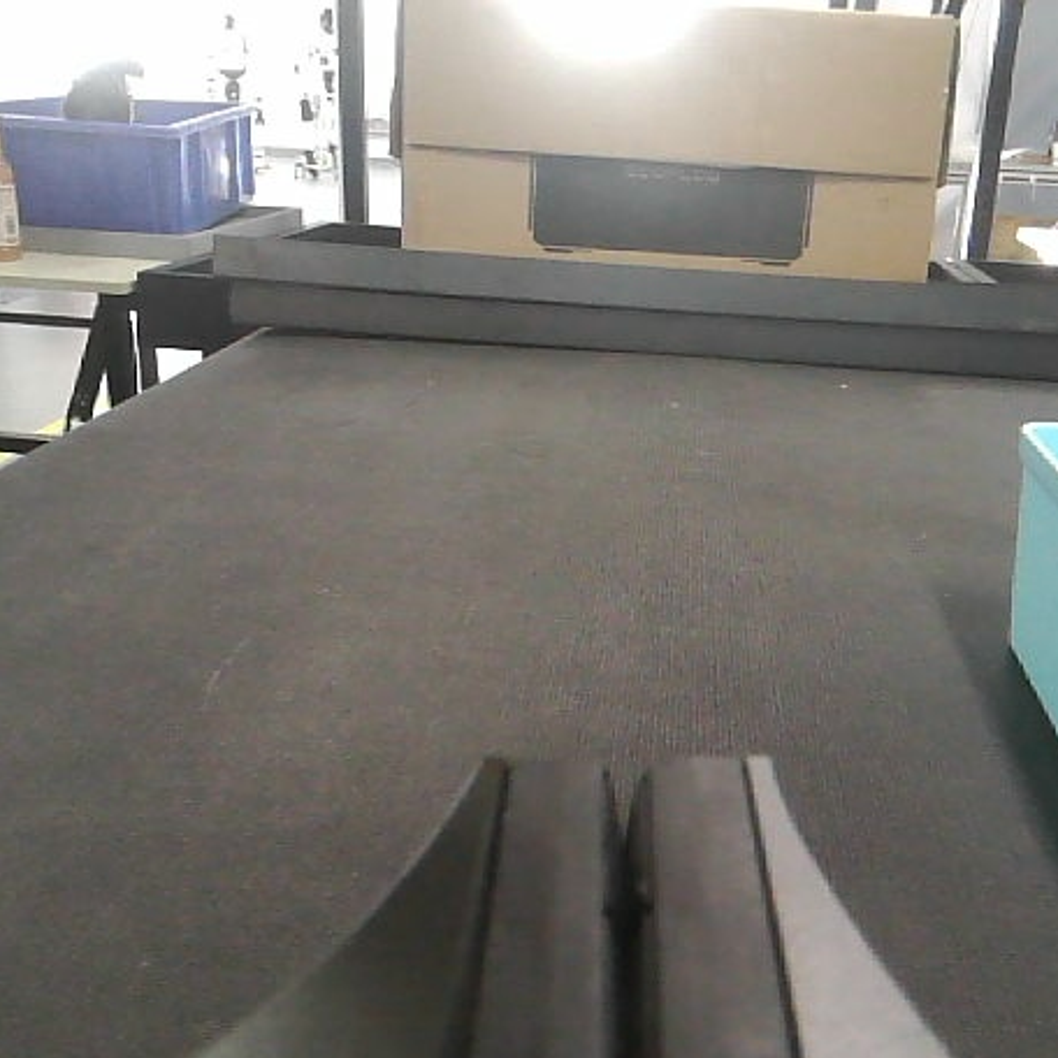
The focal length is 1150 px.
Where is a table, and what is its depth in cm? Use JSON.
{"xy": [54, 270], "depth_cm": 131.1}
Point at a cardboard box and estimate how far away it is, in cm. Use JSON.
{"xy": [676, 128], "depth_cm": 93.0}
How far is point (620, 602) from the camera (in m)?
0.529
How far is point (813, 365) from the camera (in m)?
0.962
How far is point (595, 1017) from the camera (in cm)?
7.5
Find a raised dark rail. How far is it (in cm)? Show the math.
Pixel: (769, 314)
Opposite edges: (790, 362), (795, 276)
Span in the image = √((795 − 790)² + (362 − 276)²) = 86 px
Real span ≈ 7.0 cm
Distance from the camera = focal length × real span ÷ span in the image = 1150 × 7.0 ÷ 86 = 93.6 cm
